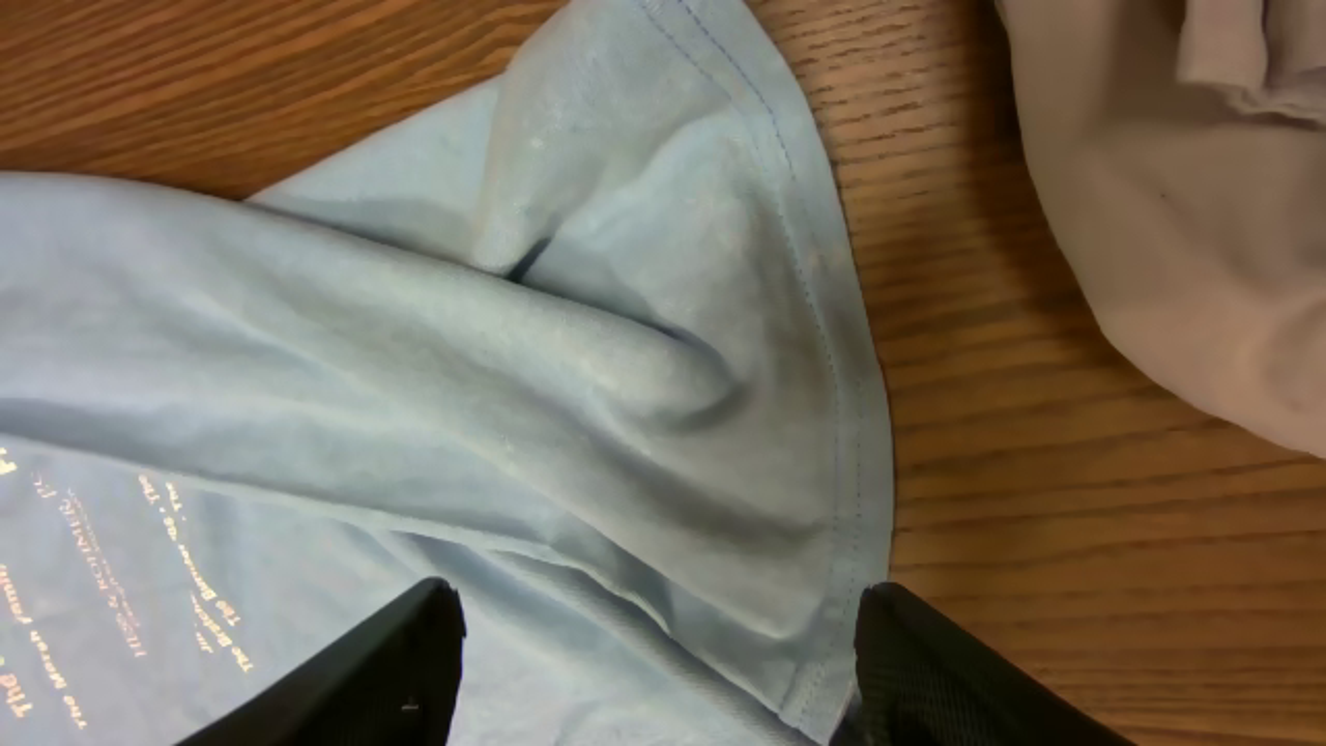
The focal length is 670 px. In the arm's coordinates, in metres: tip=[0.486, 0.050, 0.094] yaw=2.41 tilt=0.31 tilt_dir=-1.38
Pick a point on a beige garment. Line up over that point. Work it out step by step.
Beige garment: at (1182, 179)
Going straight down, the gripper lands at: (744, 420)
Offset right in the image: about 0.073 m
Offset up in the image: about 0.062 m
Image right, in the arm's axes = (cos(yaw), sin(yaw)) = (cos(2.41), sin(2.41)) = (-0.744, 0.668)
Image up, in the arm's axes = (-sin(yaw), cos(yaw)) = (-0.668, -0.744)
Move = offset right * image right + offset up * image up = 0.073 * (-0.744, 0.668) + 0.062 * (-0.668, -0.744) = (-0.096, 0.003) m
New position = tip + move = (0.486, 0.050) + (-0.096, 0.003) = (0.390, 0.053) m
Length of the move = sqrt((-0.096)^2 + 0.003^2) = 0.096 m
Lined up before moving (within 0.02 m)? 0.096 >= 0.02, so no
